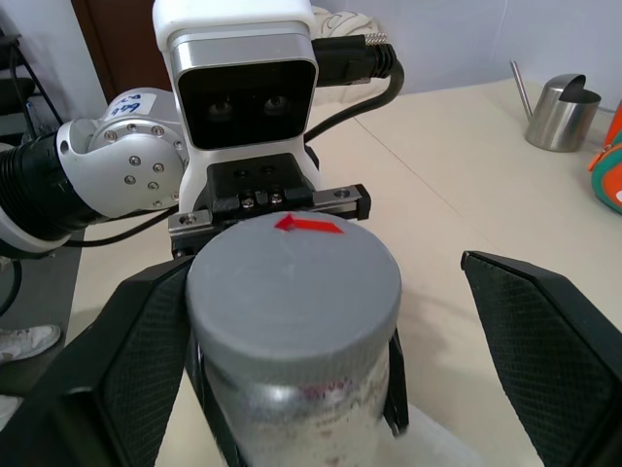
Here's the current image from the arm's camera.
Of the pair point x=255, y=316 and point x=282, y=84, the one farther out is point x=282, y=84.
Looking at point x=292, y=404 and point x=276, y=167, the one further back is point x=276, y=167.
The distance from the camera to point x=244, y=227 is 10.2 cm.
Measured from the camera, point x=157, y=132 is 20.0 cm away.
Judging by eye, point x=217, y=161 is 14.8 cm from the camera.
